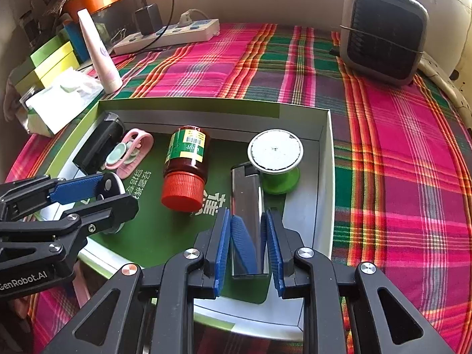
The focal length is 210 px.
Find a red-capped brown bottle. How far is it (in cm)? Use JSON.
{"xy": [185, 165], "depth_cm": 12.7}
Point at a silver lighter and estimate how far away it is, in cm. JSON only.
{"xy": [247, 205], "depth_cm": 12.4}
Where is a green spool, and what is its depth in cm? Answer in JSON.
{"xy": [276, 158], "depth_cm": 12.1}
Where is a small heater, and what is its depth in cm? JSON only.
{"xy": [385, 34], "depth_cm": 17.4}
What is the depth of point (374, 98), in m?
0.20
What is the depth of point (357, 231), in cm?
12.1
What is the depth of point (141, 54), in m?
0.34
